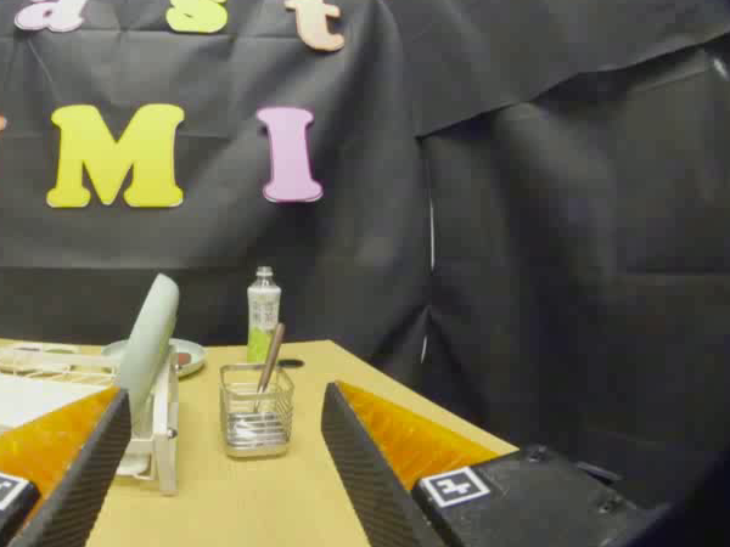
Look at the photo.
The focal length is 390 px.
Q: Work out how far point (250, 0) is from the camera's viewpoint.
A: 92.3 cm
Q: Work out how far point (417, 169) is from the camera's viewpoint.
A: 118.5 cm
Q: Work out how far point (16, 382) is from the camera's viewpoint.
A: 37.2 cm
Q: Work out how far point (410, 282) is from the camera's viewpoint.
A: 118.5 cm
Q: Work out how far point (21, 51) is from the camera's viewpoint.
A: 56.8 cm
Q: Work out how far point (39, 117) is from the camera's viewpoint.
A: 64.3 cm
